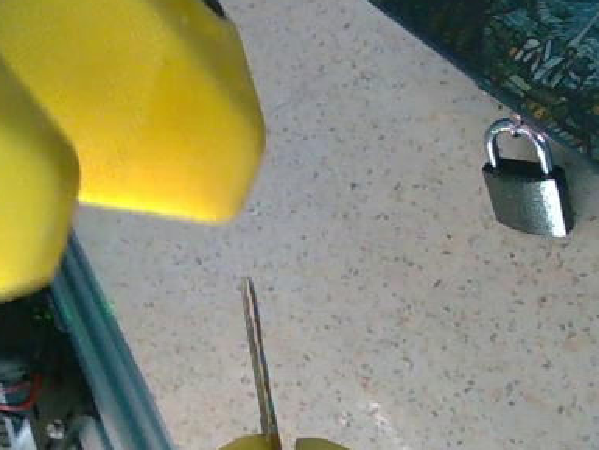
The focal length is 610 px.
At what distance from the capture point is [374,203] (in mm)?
311

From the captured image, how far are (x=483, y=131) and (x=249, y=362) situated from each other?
0.574 ft

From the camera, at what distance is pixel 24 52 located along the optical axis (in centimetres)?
9.9

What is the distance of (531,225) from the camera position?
0.244 metres

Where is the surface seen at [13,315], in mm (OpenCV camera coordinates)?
(-220, 69, 457)

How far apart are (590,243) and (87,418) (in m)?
0.355

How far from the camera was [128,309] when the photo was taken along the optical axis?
16.99 inches

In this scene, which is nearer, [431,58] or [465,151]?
[465,151]

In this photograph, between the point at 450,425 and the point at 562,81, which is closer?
the point at 562,81

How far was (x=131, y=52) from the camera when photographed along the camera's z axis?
0.297 feet

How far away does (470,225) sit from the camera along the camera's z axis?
0.274 m

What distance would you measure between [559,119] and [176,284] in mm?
279

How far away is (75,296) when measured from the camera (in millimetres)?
481

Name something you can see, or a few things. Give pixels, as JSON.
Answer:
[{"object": "key", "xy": [260, 365]}]

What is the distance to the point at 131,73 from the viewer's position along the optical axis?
3.59 inches

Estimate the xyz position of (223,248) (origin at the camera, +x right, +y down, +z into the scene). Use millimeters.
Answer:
(-48, 15, 378)

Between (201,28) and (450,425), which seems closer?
(201,28)

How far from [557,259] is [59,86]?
0.209 m
